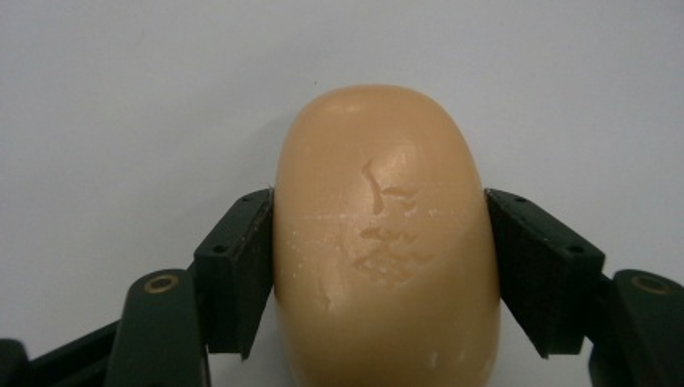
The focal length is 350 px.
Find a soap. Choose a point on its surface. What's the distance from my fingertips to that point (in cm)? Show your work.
Where the fingertips would meet: at (371, 216), depth: about 11.4 cm
Soap: at (386, 278), depth: about 7.7 cm
Ahead = object depth - fingertip depth = 7.7 - 11.4 = -3.7 cm
Right of the fingertips: about 0.0 cm
Down from the fingertips: about 1.1 cm
Distance = sqrt(ahead^2 + right^2 + down^2) = sqrt((-3.7)^2 + 0.0^2 + 1.1^2) = 3.9 cm
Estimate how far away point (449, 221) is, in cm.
8.2
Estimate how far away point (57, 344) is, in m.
0.109
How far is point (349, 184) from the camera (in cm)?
8.5
